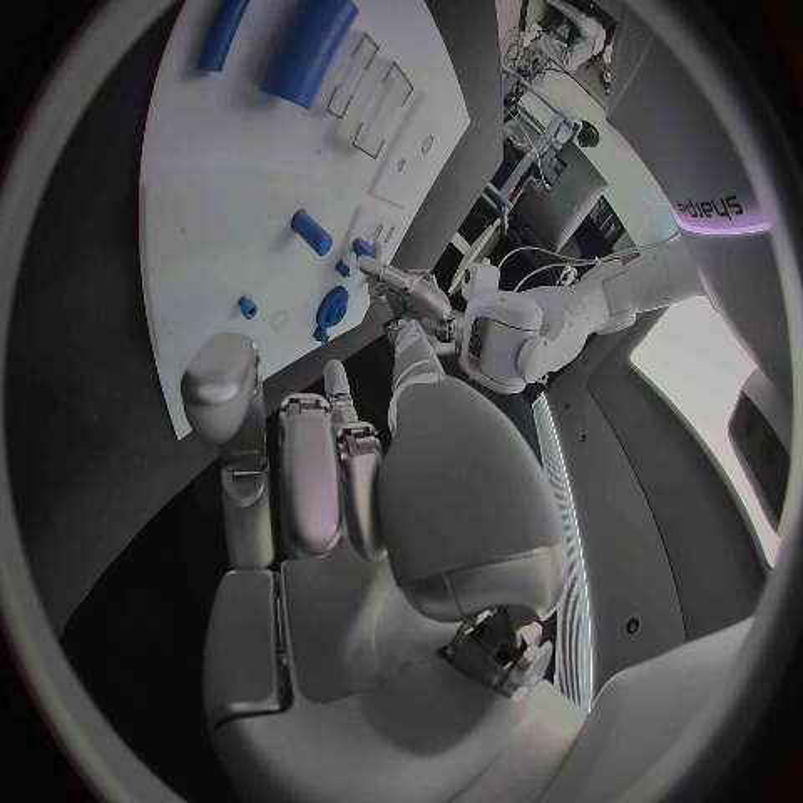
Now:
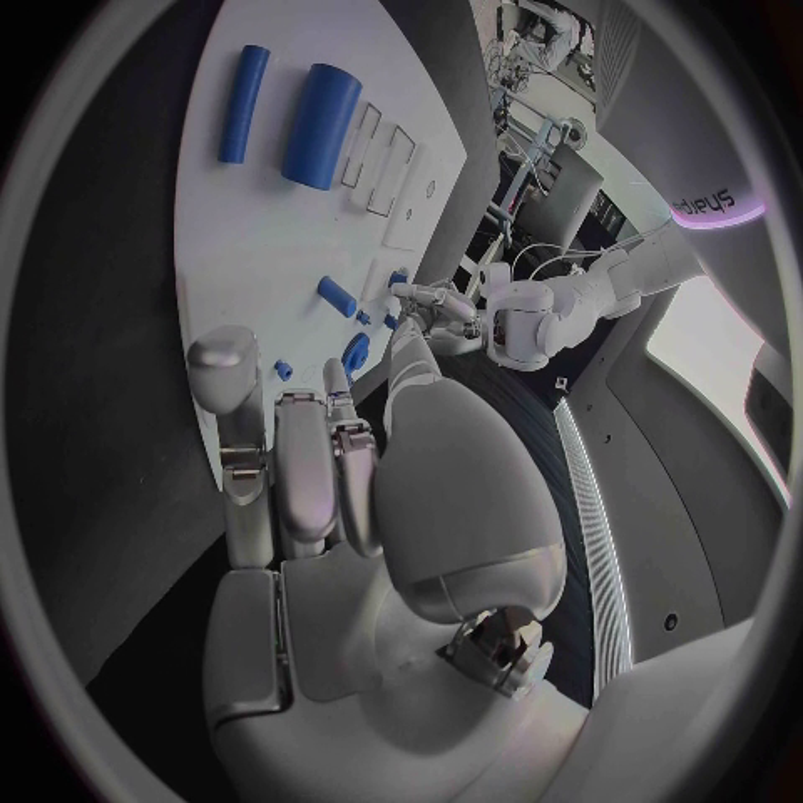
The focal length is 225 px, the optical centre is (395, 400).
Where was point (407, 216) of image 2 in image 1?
[399, 167]
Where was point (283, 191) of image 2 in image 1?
[263, 109]
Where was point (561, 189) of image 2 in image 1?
[563, 186]
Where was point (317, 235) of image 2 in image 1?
[296, 163]
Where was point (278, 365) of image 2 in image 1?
[242, 301]
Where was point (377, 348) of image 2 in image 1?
[357, 308]
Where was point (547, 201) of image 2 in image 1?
[549, 195]
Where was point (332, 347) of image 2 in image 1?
[306, 294]
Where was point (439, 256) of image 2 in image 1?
[430, 223]
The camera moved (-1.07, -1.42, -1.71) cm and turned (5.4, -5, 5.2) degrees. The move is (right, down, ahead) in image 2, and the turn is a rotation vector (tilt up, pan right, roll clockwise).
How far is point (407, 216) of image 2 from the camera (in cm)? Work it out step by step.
In image 1: (399, 167)
Lens distortion: too large to triangulate
Depth by eye ≈ 24.8 cm
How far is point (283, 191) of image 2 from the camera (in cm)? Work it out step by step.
In image 1: (263, 109)
Lens distortion: too large to triangulate
Depth by eye ≈ 11.3 cm
